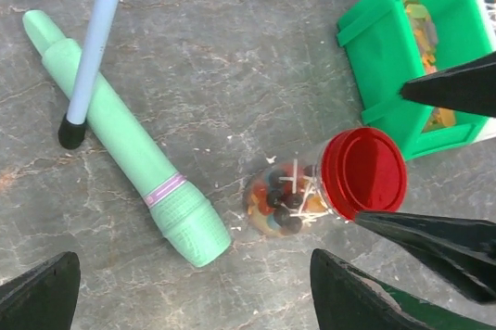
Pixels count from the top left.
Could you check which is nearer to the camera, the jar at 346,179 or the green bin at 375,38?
The jar, by the look of it.
